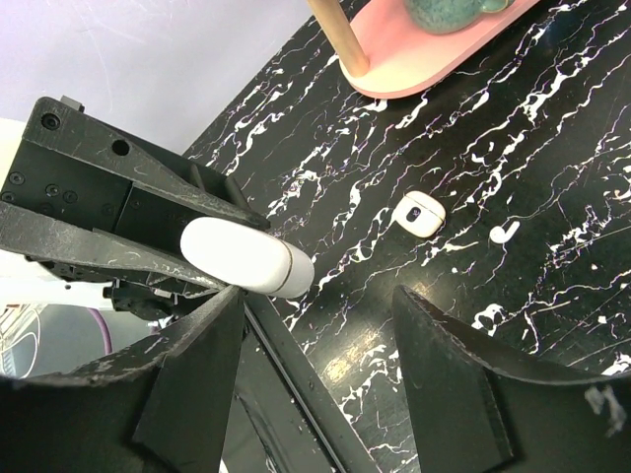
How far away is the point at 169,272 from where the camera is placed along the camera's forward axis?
0.556ft

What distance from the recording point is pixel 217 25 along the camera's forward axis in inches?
24.10

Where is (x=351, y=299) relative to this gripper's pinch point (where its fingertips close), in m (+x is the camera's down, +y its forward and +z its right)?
(0.050, 0.311, 0.040)

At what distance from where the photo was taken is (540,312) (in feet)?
1.205

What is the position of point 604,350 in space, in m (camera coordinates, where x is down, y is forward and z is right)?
(0.097, 0.337, 0.252)

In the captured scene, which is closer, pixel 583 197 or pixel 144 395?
pixel 144 395

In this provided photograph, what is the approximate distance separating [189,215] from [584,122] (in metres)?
0.409

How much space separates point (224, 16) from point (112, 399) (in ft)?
2.232

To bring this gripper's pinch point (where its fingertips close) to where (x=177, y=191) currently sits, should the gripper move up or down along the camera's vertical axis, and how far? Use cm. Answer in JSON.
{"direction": "up", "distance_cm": 4.1}

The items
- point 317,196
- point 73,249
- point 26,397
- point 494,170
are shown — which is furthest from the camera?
point 317,196

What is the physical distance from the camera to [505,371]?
6.5 cm

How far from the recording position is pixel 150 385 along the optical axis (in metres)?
0.069

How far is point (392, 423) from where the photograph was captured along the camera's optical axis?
1.306ft

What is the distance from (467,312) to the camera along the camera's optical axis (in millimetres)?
397

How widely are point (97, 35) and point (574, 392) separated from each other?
67.6 centimetres

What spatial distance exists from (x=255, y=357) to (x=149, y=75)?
47.0 cm

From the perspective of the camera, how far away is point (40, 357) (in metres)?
0.692

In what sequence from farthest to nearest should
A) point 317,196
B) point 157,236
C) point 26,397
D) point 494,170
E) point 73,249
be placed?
point 317,196
point 494,170
point 157,236
point 73,249
point 26,397

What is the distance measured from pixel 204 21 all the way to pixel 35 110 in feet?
1.685

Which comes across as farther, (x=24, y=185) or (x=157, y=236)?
(x=157, y=236)

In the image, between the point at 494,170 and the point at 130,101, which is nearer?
the point at 494,170

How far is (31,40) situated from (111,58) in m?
0.096

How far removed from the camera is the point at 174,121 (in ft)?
2.256

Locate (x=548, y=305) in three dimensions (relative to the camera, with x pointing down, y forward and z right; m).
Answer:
(0.062, 0.366, 0.219)

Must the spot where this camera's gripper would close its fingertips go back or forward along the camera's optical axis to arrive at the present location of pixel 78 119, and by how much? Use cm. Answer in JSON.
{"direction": "forward", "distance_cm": 2.8}

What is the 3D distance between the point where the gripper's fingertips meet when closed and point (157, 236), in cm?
11.6

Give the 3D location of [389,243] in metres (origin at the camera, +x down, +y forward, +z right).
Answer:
(0.004, 0.458, 0.084)
